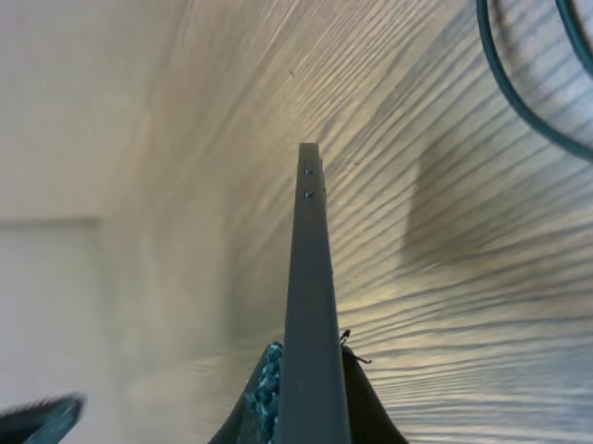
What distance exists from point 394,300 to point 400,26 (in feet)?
0.53

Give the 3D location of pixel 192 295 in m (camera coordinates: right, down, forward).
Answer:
(-0.131, 0.093, 0.517)

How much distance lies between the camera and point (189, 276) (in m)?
0.52

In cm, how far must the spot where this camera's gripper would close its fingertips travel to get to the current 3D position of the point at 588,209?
13.5

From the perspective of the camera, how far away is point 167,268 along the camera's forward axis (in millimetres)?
585

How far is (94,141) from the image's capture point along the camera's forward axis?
663 mm

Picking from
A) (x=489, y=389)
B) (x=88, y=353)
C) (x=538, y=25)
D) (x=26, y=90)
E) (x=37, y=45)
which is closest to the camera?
(x=538, y=25)

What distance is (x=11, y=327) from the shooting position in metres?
0.85

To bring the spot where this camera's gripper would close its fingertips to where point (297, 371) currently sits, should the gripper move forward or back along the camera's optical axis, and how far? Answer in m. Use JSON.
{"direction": "back", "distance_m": 0.028}

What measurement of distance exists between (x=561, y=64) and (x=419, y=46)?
7.6cm

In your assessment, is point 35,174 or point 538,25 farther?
point 35,174

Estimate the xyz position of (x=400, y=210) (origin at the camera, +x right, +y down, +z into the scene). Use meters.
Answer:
(0.062, -0.007, 0.234)

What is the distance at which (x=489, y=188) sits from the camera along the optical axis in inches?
7.42

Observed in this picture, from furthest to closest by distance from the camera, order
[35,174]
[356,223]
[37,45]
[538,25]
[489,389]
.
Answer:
[35,174] > [37,45] > [356,223] > [489,389] > [538,25]

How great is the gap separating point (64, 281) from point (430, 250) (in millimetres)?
926

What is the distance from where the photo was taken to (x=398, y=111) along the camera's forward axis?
0.752 feet

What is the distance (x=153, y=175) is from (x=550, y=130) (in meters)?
0.54

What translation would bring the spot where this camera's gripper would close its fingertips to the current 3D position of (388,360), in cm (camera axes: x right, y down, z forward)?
(5.3, 5.4, 15.7)

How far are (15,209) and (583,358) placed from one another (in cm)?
93.2

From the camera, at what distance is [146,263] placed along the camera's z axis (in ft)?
2.20

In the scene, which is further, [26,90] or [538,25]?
[26,90]

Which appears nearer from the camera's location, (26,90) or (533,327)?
(533,327)

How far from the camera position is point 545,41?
163mm

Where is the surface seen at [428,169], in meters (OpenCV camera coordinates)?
(0.072, -0.029, 0.216)

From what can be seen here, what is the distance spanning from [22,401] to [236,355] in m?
0.66

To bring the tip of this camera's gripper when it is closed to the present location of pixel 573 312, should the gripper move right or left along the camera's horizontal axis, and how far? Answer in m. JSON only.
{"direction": "right", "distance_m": 0.112}

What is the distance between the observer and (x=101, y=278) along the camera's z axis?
3.158ft
